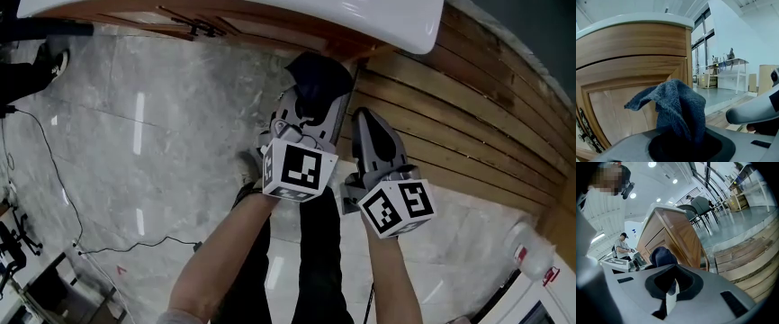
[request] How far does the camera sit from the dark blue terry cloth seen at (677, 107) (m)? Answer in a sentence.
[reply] The depth is 0.07 m.
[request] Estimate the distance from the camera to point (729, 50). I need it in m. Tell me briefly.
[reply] Roughly 1.71 m.
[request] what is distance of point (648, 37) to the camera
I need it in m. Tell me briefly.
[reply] Approximately 0.11 m.
